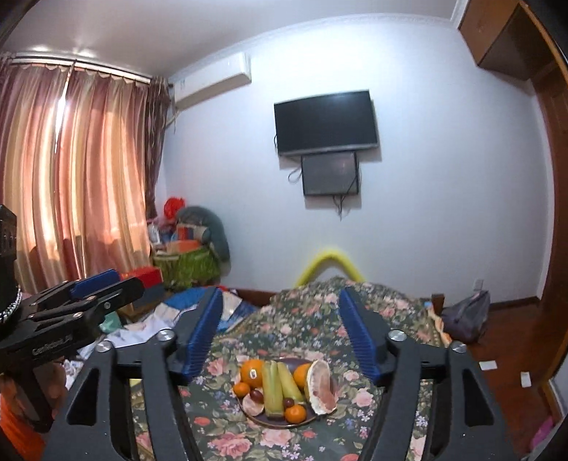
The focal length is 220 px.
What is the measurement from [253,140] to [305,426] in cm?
183.7

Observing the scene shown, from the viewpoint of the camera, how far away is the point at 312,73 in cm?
146.3

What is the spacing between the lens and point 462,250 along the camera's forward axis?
128.6 cm

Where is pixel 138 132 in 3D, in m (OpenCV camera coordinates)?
(-1.418, -0.970, 1.716)

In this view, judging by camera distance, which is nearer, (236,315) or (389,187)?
(236,315)

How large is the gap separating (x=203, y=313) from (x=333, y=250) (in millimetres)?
1611

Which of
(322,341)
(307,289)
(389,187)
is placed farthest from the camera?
(389,187)

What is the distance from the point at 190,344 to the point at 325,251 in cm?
163.7

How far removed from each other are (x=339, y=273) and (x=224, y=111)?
1.70 m

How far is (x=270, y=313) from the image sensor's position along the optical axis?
0.81m

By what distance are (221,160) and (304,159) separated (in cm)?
77.5

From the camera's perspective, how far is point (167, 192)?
215.3 centimetres

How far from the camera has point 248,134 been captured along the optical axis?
1738mm

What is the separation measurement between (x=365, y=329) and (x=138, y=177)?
7.302ft

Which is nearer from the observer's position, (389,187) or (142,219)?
(389,187)

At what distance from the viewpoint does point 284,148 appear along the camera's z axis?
1580 millimetres

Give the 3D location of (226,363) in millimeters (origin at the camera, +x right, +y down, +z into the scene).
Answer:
(-135, 315, 453)

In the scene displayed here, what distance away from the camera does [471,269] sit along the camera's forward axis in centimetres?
127.1

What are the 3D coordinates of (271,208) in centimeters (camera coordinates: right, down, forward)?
(-10.2, -17.6, 176.9)

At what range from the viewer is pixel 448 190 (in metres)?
1.27

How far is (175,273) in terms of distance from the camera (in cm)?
163.1

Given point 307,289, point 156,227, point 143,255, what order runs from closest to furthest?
point 307,289 < point 143,255 < point 156,227
